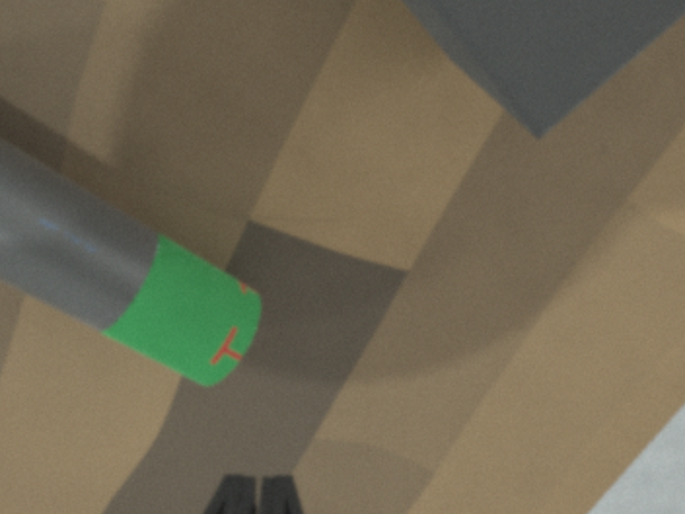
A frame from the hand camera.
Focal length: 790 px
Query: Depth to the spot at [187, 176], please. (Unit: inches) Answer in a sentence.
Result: I'd estimate 6in.
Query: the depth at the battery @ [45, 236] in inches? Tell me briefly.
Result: Roughly 5in.
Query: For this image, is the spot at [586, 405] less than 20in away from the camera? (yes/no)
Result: Yes
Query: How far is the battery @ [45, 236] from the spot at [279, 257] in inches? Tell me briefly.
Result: Around 2in.
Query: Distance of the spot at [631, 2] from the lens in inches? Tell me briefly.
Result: Roughly 4in from the viewpoint.
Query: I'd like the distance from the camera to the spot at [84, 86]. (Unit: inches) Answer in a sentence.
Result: The camera is 5in from the spot at [84, 86].
